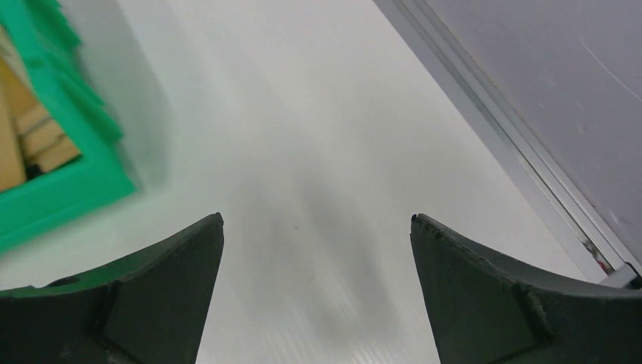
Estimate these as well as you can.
depth of point (x=472, y=74): 11.1 inches.
point (x=346, y=268) camera range: 8.3 inches.
estimated 3D distance, point (x=493, y=78) to point (x=179, y=189): 11.1 inches.
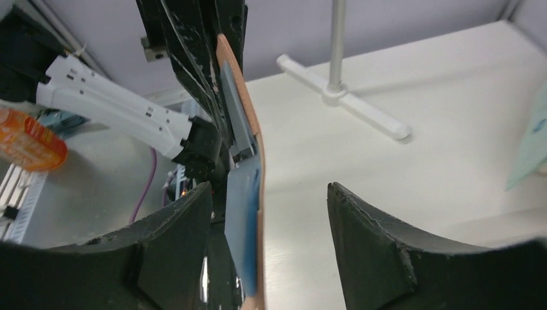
depth of point (x=93, y=93): 14.9 inches.
point (x=399, y=245) camera range: 2.7 inches.
estimated 3D distance, point (x=462, y=31) to point (x=260, y=13): 19.7 inches.
